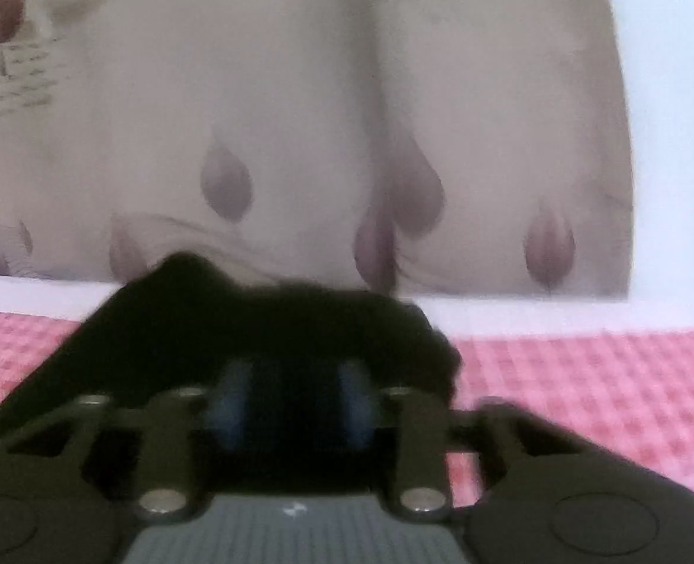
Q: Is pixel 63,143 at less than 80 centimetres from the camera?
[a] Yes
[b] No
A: a
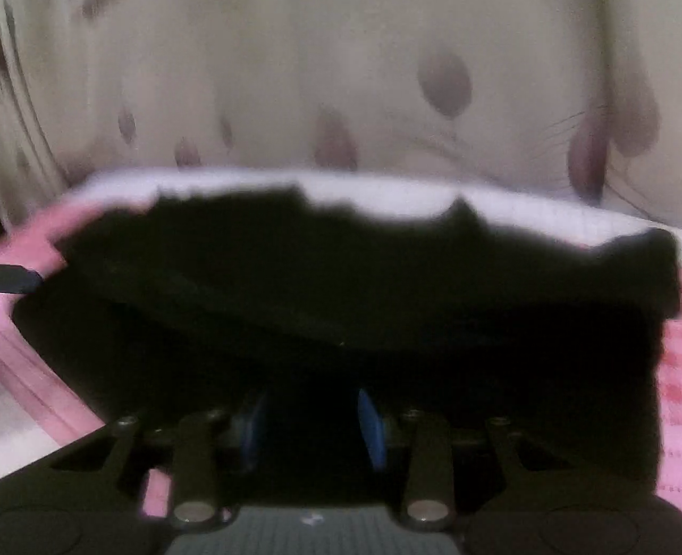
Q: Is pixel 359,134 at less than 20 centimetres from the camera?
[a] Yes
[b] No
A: b
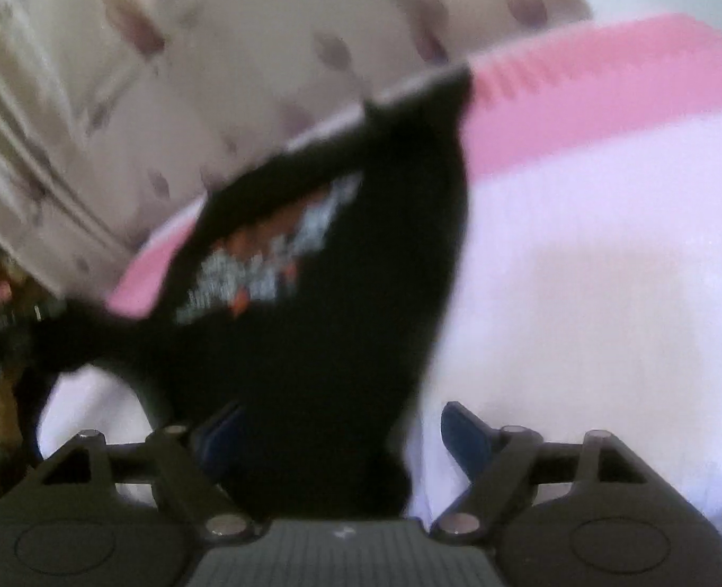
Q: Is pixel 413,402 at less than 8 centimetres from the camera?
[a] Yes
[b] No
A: b
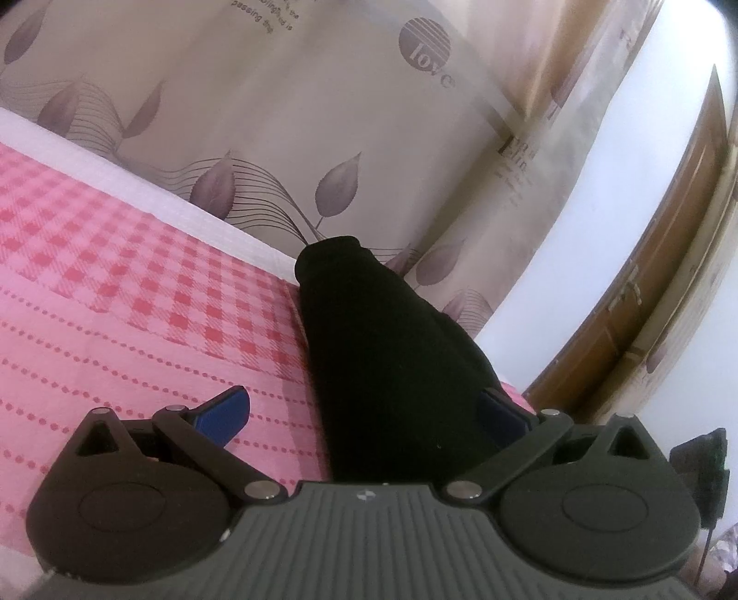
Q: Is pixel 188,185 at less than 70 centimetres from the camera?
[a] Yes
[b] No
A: a
